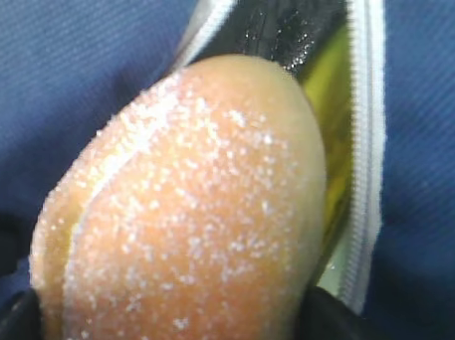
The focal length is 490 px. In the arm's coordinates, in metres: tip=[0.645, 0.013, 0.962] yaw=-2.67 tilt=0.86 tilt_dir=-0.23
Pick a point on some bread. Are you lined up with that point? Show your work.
Bread: at (180, 269)
Going straight down, the gripper lands at: (168, 323)
Gap right in the image: about 0.023 m
Gap up in the image: about 0.014 m
Image right, in the arm's axes = (cos(yaw), sin(yaw)) = (cos(-2.67), sin(-2.67)) = (-0.891, -0.454)
Image up, in the arm's axes = (-sin(yaw), cos(yaw)) = (0.454, -0.891)
Move = gap right * image right + gap up * image up = 0.023 * (-0.891, -0.454) + 0.014 * (0.454, -0.891) = (-0.014, -0.023) m
Target = tip + move = (0.645, 0.013) + (-0.014, -0.023) = (0.631, -0.010) m
Length of the move = sqrt((-0.014)^2 + (-0.023)^2) = 0.027 m
Lined up (within 0.02 m)? 0.027 >= 0.02, so no
